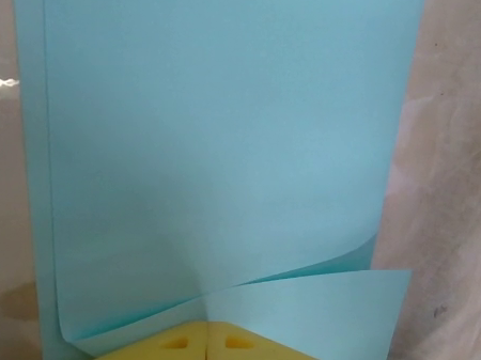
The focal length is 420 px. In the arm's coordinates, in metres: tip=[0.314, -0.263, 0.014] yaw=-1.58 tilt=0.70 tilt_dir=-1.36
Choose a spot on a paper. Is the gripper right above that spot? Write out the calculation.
Paper: at (214, 75)
Going straight down, the gripper lands at: (204, 339)
Gap right in the image ≈ 0.000 m
Gap up in the image ≈ 0.058 m
Image right, in the arm's axes = (cos(yaw), sin(yaw)) = (cos(-1.58), sin(-1.58)) = (-0.009, -1.000)
Image up, in the arm's axes = (-sin(yaw), cos(yaw)) = (1.000, -0.009)
Move = gap right * image right + gap up * image up = 0.000 * (-0.009, -1.000) + 0.058 * (1.000, -0.009) = (0.058, -0.001) m
New position = tip + move = (0.314, -0.263) + (0.058, -0.001) = (0.372, -0.264) m
Distance to move = sqrt(0.058^2 + (-0.001)^2) = 0.058 m
Lined up (within 0.02 m)? 0.058 >= 0.02, so no
